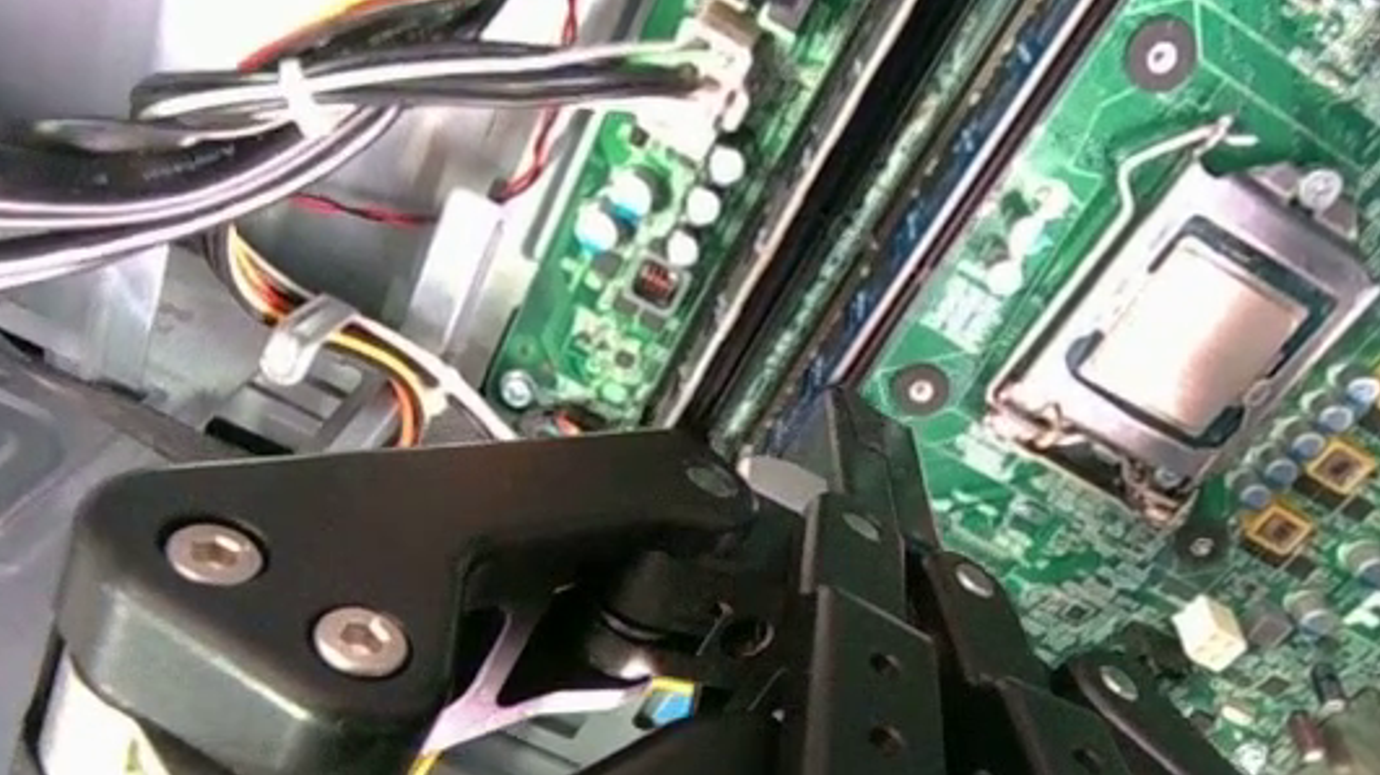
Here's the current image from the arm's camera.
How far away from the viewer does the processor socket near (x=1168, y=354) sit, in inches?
approximately 8in
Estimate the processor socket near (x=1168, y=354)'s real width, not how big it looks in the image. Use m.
approximately 0.06m
